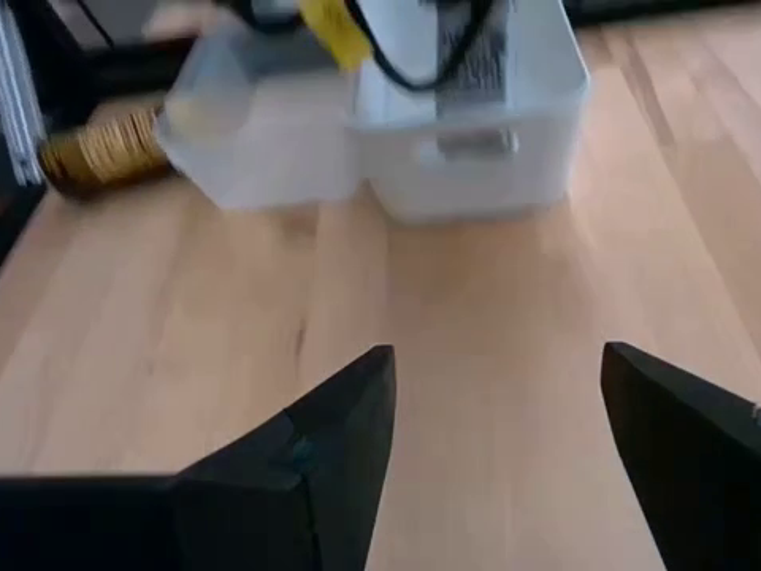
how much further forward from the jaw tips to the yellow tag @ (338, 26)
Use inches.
5 in.
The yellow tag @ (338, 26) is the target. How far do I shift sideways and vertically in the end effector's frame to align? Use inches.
Left 2 in; up 3 in.
